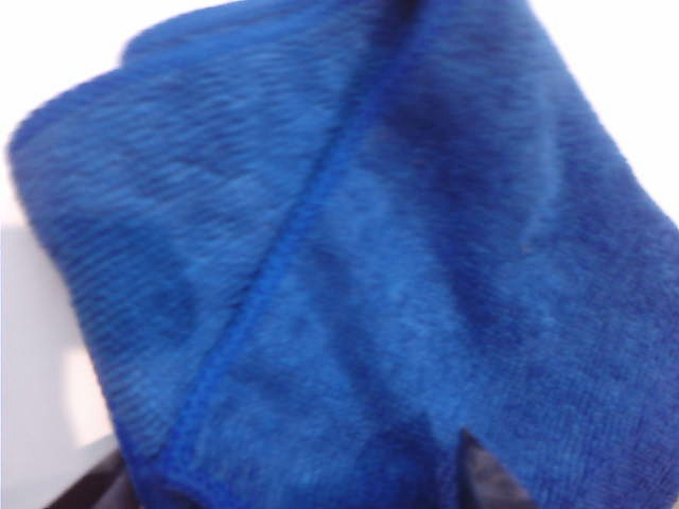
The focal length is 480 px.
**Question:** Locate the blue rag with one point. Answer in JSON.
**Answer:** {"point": [371, 265]}

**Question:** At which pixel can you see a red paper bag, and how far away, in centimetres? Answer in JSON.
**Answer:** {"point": null, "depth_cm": null}

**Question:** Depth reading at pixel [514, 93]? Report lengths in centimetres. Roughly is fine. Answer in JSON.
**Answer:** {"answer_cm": 11}

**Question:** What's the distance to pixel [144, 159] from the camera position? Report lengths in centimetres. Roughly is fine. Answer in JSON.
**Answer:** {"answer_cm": 10}

